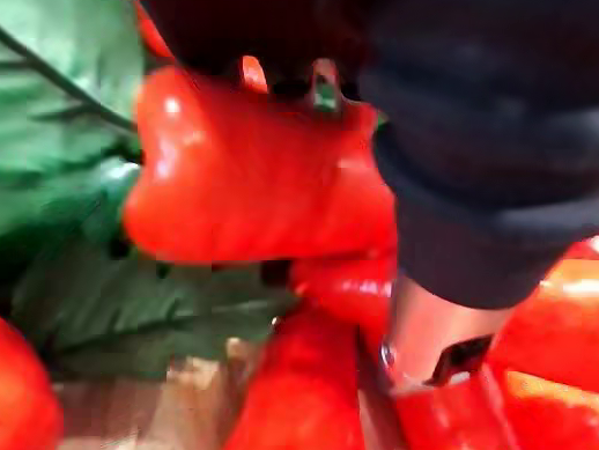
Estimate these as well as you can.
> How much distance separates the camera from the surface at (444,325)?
Around 0.071 m.
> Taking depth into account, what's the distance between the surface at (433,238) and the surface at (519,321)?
Around 0.045 m.
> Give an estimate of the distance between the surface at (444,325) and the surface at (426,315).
Around 0.004 m.
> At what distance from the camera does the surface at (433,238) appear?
Around 0.061 m.
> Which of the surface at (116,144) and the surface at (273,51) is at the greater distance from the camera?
The surface at (116,144).
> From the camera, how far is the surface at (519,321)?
Around 0.084 m.
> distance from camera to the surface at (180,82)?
Around 0.079 m.
